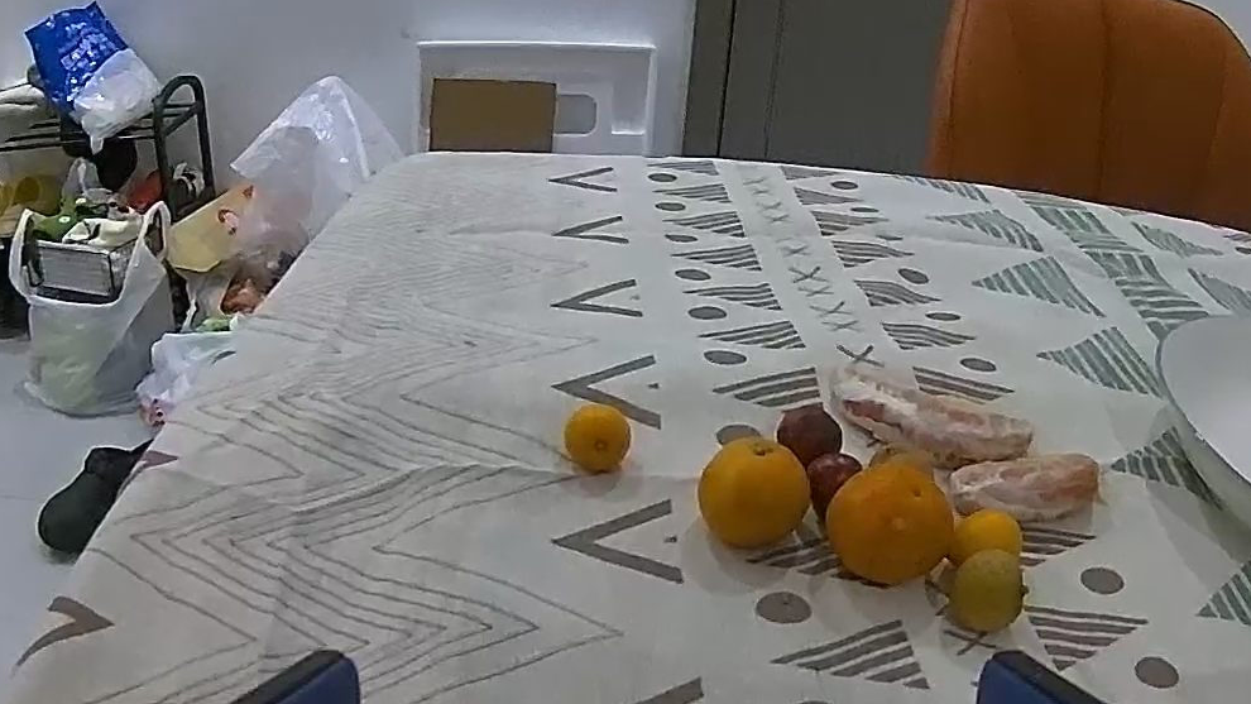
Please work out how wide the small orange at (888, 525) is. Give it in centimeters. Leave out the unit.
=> 4.1
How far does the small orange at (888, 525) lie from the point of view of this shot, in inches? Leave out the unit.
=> 11.9
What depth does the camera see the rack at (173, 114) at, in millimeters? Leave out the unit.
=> 1605
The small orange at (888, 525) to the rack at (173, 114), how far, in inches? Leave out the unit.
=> 71.3
